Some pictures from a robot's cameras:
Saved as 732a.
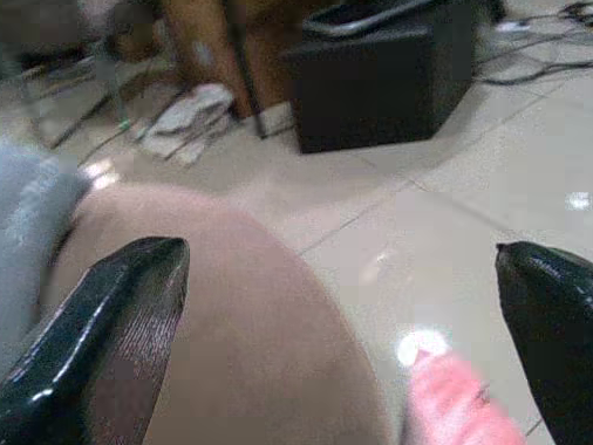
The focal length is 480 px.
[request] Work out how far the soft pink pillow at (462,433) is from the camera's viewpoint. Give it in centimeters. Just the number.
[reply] 37.3
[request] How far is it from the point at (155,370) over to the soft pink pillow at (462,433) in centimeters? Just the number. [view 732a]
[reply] 35.2
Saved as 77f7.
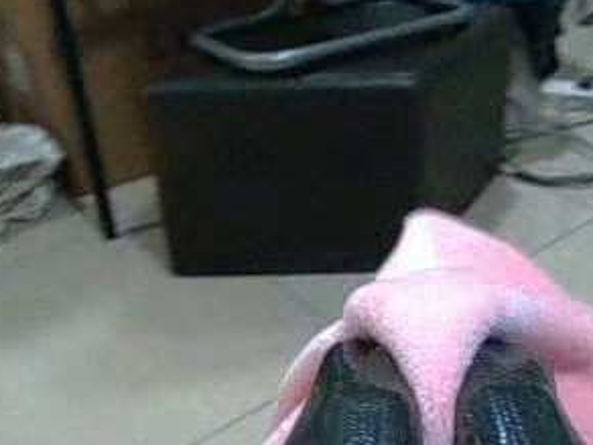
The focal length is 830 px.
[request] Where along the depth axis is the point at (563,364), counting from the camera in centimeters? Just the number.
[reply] 11.0
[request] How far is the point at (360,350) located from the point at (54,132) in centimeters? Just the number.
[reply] 137.5
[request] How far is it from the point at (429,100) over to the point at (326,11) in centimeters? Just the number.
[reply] 25.6
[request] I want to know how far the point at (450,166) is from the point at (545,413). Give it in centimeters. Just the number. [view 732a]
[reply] 108.2
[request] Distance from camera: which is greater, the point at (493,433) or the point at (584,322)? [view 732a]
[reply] point at (493,433)
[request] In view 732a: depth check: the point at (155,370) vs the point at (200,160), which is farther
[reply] point at (200,160)
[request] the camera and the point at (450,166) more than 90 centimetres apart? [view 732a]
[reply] Yes.
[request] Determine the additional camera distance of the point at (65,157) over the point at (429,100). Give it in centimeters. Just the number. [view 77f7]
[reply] 32.0
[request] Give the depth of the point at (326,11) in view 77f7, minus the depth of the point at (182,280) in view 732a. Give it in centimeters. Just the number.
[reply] 112.7
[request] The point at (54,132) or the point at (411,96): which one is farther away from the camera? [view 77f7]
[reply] point at (54,132)
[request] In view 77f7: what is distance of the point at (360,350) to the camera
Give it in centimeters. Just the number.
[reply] 8.1
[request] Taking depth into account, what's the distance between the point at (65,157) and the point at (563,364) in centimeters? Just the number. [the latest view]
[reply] 134.5
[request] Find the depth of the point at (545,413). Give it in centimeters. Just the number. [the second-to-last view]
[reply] 8.7
